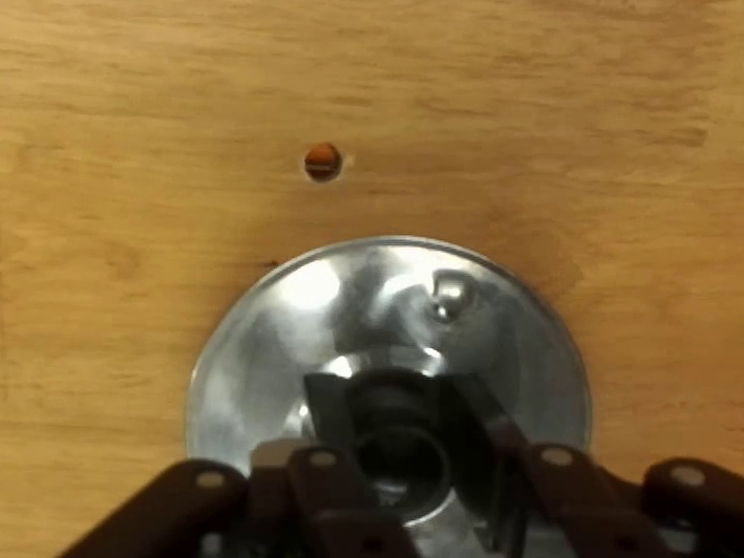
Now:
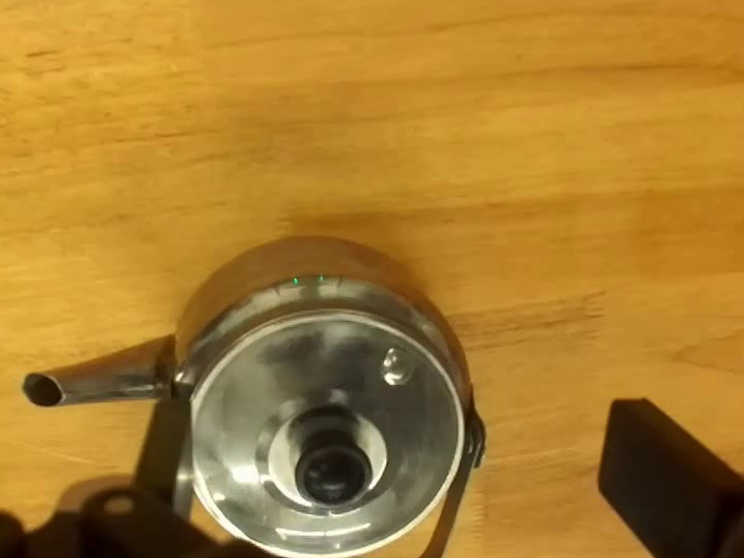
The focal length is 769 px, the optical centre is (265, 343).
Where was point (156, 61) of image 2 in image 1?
out of view
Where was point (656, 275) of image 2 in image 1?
out of view
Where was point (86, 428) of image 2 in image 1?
out of view
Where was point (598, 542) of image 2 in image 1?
out of view
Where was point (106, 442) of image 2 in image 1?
out of view
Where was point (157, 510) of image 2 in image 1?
on the gripper
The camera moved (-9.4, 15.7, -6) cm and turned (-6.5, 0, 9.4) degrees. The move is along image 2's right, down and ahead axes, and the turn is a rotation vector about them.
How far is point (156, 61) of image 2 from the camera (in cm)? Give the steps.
Same point in image 1: out of view, so can't triangulate
Depth by eye ≈ 28.4 cm
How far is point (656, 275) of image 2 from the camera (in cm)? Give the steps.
Same point in image 1: out of view, so can't triangulate
Depth by eye ≈ 32.2 cm
